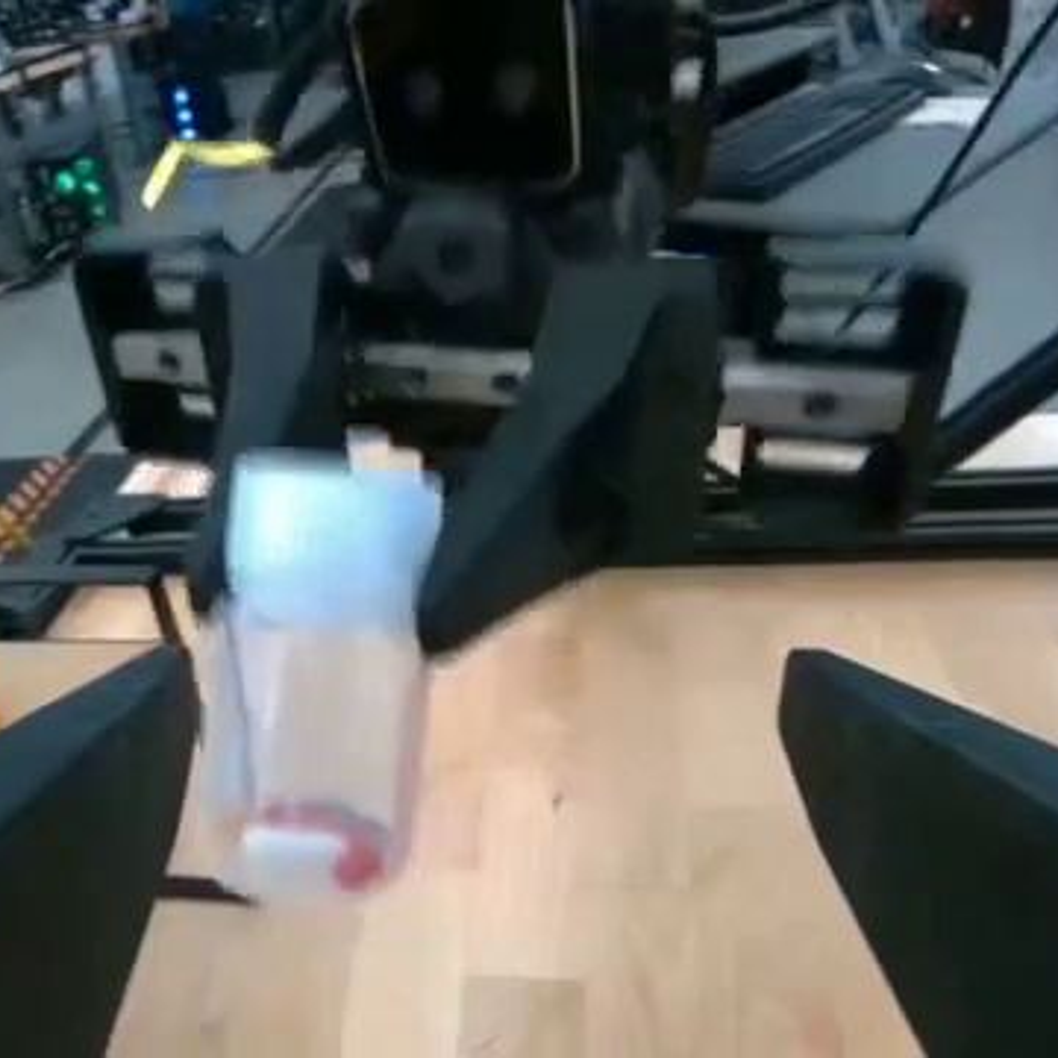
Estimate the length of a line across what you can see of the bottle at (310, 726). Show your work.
Real span ≈ 6.2 cm
Edges: (298, 897), (330, 460)
Span in the image = √((330 - 298)² + (897 - 460)²) = 438 px
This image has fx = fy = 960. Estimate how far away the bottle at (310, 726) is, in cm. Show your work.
Distance = focal length · real span / span in the image = 960 · 6.2 / 438 = 13.6 cm
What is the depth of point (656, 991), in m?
0.366
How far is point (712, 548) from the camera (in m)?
0.581
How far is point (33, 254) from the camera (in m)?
4.255
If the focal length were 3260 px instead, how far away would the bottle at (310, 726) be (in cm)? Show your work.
Distance = focal length · real span / span in the image = 3260 · 6.2 / 438 = 46.1 cm
